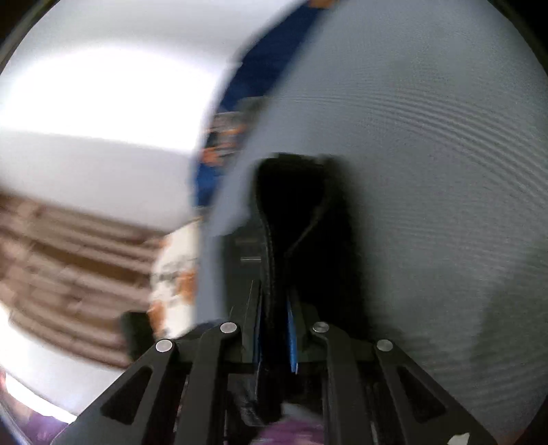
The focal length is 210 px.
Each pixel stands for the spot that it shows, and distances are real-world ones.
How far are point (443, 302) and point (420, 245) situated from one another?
0.032m

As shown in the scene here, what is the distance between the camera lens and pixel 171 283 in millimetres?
892

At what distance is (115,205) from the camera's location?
993 millimetres

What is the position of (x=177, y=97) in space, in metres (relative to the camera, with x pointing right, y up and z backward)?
(-0.288, 0.407, -0.494)

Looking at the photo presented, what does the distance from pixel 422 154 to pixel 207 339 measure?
0.456 feet

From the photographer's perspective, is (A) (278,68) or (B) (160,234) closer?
(A) (278,68)

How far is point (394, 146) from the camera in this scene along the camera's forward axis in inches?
4.36

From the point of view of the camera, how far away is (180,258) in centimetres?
91.7

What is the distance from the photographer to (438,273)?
7.4 cm

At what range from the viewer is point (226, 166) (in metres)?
0.645

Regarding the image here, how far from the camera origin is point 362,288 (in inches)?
4.57

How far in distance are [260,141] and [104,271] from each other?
1.214 m

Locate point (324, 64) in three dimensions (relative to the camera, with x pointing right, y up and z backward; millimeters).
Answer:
(70, 231, -216)

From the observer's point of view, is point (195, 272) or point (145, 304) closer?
point (195, 272)

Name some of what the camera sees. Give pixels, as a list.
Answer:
- pants [301,212]
- grey mesh [427,170]

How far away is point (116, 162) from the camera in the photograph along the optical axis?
2.288 ft

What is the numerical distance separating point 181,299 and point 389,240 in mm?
898

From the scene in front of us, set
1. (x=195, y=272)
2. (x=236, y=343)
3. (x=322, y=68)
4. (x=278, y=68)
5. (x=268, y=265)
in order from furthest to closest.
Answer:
1. (x=195, y=272)
2. (x=278, y=68)
3. (x=322, y=68)
4. (x=268, y=265)
5. (x=236, y=343)
